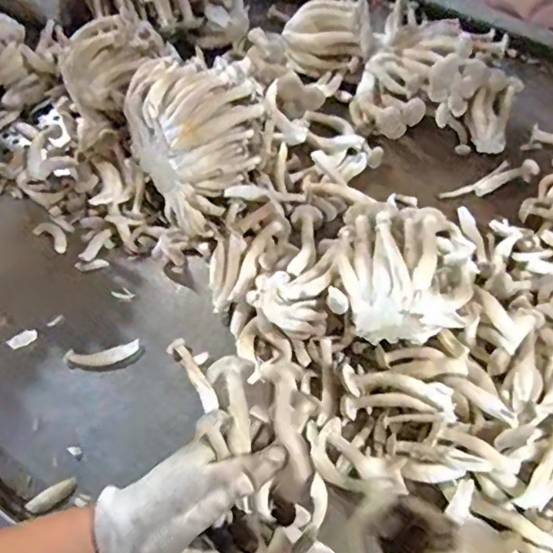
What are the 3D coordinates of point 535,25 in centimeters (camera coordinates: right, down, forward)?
(38.9, -37.8, 82.0)

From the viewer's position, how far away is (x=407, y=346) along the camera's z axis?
0.56 metres

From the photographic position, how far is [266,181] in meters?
0.67

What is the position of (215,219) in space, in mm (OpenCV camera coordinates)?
(-71, -66, 638)

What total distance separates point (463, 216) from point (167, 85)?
37.1 cm

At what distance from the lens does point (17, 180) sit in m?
0.73

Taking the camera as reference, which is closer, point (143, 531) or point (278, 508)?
point (143, 531)

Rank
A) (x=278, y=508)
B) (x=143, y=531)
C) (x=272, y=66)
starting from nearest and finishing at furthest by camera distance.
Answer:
(x=143, y=531) < (x=278, y=508) < (x=272, y=66)

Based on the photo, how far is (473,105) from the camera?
70.2cm

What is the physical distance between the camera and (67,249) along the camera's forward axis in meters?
0.68

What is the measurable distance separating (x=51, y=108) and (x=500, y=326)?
66.0 cm

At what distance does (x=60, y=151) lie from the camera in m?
0.75

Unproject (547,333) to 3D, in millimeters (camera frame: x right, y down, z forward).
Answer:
(282, 60, 568)

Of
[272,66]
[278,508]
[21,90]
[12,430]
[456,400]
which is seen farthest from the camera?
[21,90]

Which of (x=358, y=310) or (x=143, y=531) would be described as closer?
(x=143, y=531)

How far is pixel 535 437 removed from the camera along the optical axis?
0.52 metres

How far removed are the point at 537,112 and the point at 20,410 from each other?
0.77 meters

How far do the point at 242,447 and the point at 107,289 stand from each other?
0.31m

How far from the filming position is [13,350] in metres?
0.63

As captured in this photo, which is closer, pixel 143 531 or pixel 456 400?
pixel 143 531

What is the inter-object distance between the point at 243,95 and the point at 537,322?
0.39m

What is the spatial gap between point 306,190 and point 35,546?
465mm

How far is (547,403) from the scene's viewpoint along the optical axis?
1.732 feet
